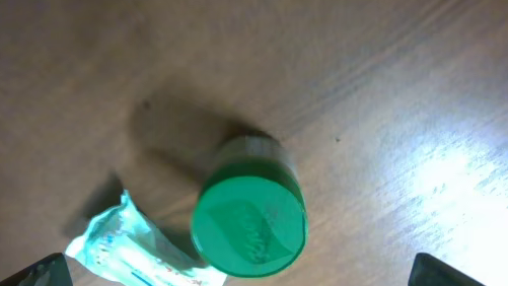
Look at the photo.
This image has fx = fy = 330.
[INFO] forward TCP travel left to the green jar: 77mm
